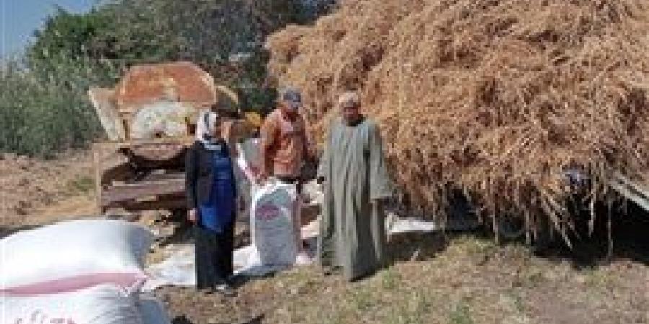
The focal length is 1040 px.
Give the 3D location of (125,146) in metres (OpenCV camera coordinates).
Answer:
(-1.93, -0.15, 10.12)

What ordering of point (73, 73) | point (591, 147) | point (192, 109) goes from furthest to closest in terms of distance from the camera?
point (73, 73), point (192, 109), point (591, 147)

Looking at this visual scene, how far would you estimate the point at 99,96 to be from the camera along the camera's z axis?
11.3m

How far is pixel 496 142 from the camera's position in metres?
7.18

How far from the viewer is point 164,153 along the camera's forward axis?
405 inches

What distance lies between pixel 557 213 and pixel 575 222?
791 mm

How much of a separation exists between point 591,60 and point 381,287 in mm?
2199

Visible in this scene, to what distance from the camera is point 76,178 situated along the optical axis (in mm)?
15984

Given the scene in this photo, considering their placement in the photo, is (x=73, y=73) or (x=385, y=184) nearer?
(x=385, y=184)

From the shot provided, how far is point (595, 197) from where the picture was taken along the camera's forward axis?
7105 mm

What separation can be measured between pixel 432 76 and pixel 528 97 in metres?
0.87

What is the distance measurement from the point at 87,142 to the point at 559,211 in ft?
45.8

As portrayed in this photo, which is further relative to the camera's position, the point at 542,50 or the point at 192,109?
the point at 192,109

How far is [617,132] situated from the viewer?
7.04 meters

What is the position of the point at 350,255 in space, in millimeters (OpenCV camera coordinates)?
(197, 705, 7816)

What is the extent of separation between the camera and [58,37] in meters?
31.7

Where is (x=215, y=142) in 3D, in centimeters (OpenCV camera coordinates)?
(-82, -14, 782)

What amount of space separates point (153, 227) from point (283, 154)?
10.9ft

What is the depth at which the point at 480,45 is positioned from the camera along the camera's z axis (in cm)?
784

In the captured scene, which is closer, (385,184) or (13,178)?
(385,184)

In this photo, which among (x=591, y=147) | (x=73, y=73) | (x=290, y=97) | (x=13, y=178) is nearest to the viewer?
(x=591, y=147)

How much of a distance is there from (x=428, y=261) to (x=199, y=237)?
1764 millimetres

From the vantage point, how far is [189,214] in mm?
7949
